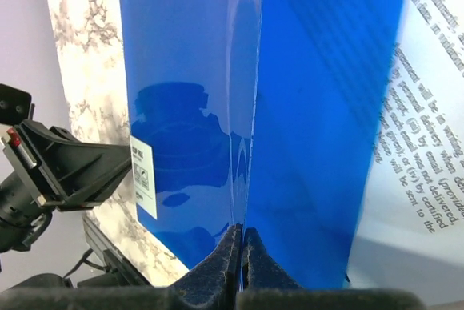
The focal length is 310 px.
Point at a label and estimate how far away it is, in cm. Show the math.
Location: (141, 151)
Endpoints: (140, 140), (146, 211)
Size in pixels = √((146 − 140)² + (211 − 140)²) = 71 px
Physical size ≈ 6.8 cm
Distance from the camera = focal length × physical size / size in pixels = 310 × 6.8 / 71 = 29.7 cm
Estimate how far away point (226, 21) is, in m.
0.170
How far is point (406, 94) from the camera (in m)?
0.109
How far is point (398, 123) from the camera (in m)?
0.114
